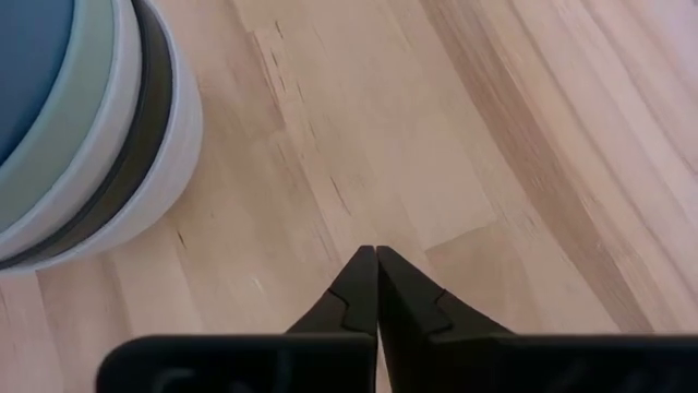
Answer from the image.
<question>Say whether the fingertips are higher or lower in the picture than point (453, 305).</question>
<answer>Higher</answer>
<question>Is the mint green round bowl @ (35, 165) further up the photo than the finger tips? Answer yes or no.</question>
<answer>Yes</answer>
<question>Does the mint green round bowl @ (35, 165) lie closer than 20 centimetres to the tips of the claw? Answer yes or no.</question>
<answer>Yes</answer>
